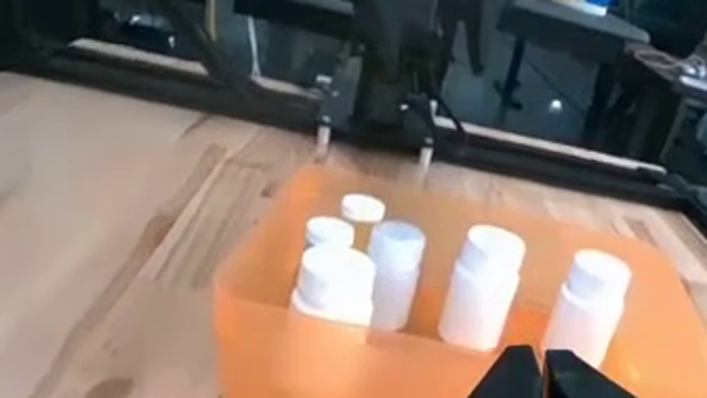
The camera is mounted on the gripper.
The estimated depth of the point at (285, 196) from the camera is 44.1 cm.
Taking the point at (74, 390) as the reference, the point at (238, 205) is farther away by 21.8 cm.
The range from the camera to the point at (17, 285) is 40.9 cm.
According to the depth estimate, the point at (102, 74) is 75.1 cm from the camera.
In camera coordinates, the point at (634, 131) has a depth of 284.1 cm.
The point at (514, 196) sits 68.4 cm from the camera.
